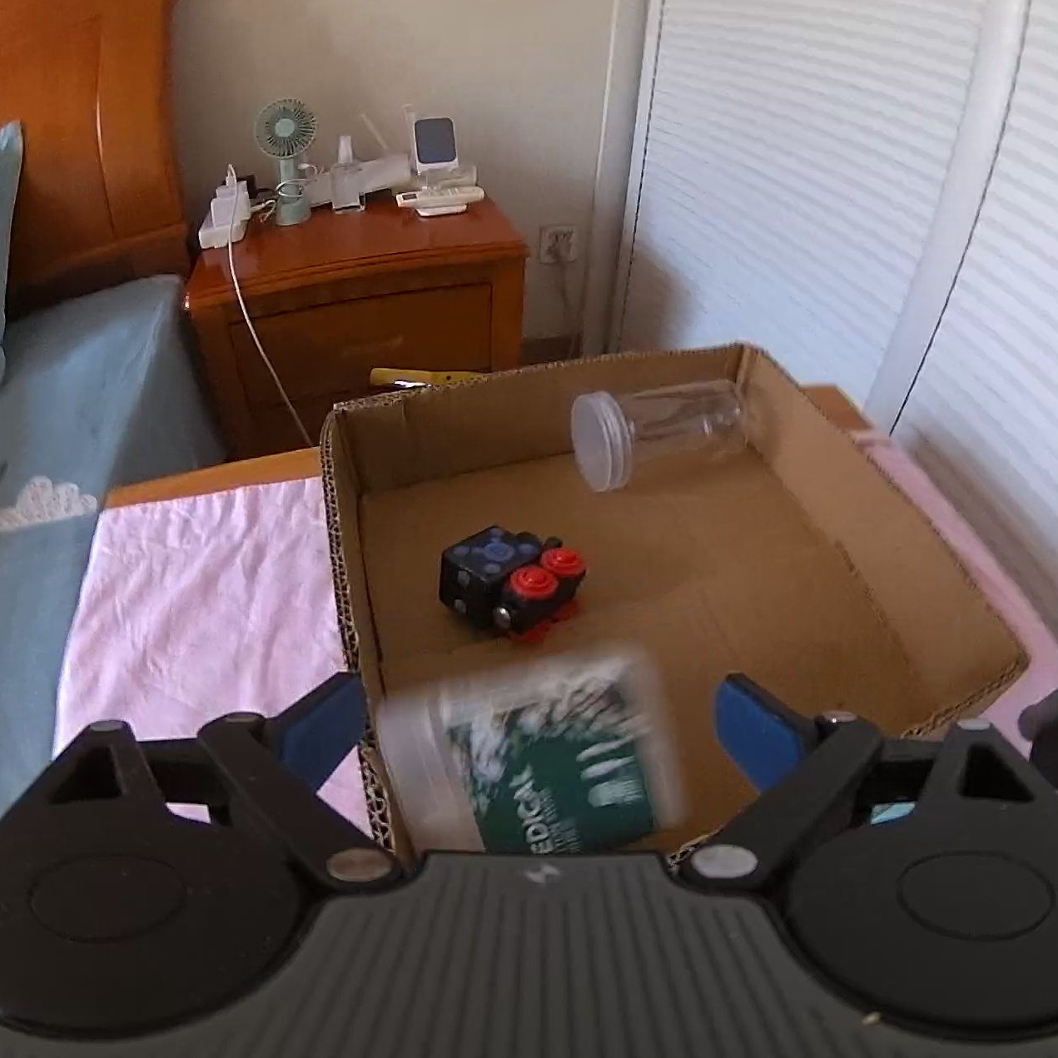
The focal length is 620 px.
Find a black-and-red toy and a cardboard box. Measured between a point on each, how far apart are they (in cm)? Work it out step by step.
Black-and-red toy: pixel (509, 582), depth ~ 25.1 cm
Cardboard box: pixel (782, 563), depth ~ 30.1 cm
Gap in the image plane ~ 13.6 cm
Depth gap = 30.1 - 25.1 = 5.0 cm
Distance = sqrt(gap in the image plane**2 + depth gap**2) = sqrt(13.6**2 + 5.0**2) = 14.5 cm
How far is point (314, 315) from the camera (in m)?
0.74
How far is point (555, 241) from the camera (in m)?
1.19
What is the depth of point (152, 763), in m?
0.08
